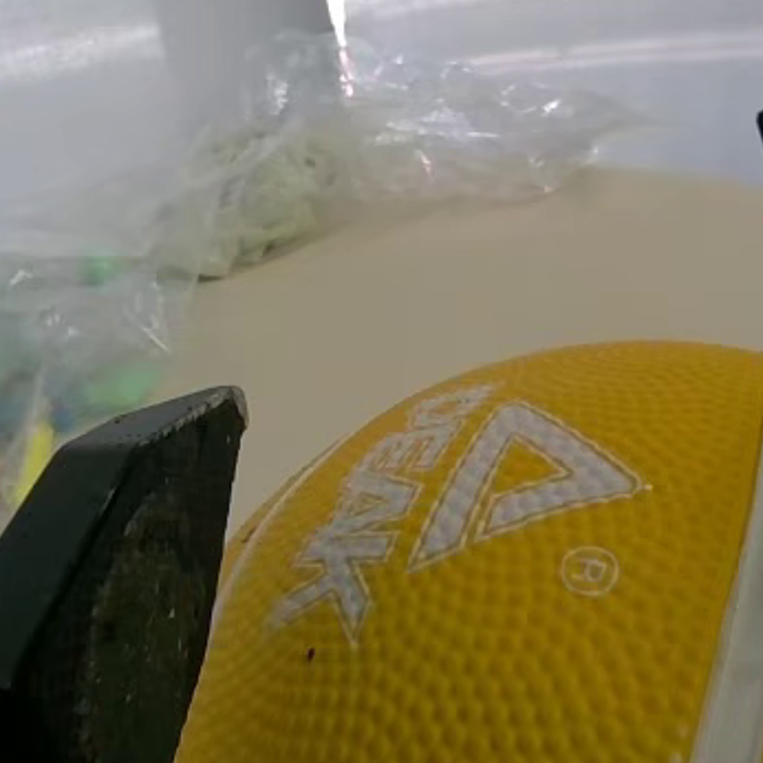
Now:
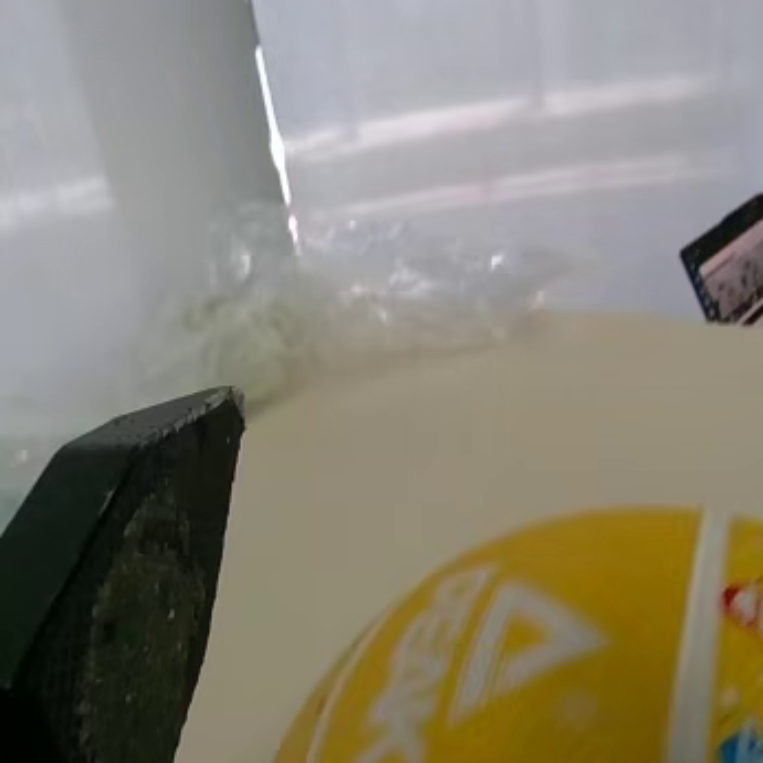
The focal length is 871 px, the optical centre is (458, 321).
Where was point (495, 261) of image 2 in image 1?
[548, 108]
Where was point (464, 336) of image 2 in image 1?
[508, 188]
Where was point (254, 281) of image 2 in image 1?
[288, 115]
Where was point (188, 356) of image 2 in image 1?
[215, 188]
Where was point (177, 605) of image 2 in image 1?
on the gripper
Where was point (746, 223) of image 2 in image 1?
out of view
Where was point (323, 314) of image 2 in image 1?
[359, 153]
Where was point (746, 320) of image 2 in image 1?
out of view
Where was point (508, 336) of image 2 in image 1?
[556, 191]
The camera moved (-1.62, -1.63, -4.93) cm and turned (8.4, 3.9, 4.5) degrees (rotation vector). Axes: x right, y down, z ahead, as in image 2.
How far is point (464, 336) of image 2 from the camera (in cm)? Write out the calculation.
In image 1: (508, 188)
Lens distortion: small
Without the rotation = (508, 188) rotated by (-8.4, -3.9, -4.5) degrees = (443, 316)
Parallax in x = 443 - 464 = -21 px
Pixels from centre = 443 - 458 = -15 px
Depth = (focal length * move right - pixels from centre * move ahead) / parallax = (871 * (-1.62) - (-15) * (-4.93)) / (-21) = (-1411.02 - 73.95) / (-21) = -1484.97 / (-21) = 70.7 cm
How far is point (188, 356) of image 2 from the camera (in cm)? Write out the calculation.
In image 1: (215, 188)
Lens distortion: small
Without the rotation = (215, 188) rotated by (-8.4, -3.9, -4.5) degrees = (148, 337)
Parallax in x = 148 - 188 = -40 px
Pixels from centre = 148 - 458 = -310 px
Depth = (focal length * move right - pixels from centre * move ahead) / parallax = (871 * (-1.62) - (-310) * (-4.93)) / (-40) = (-1411.02 - 1528.3) / (-40) = -2939.32 / (-40) = 73.5 cm
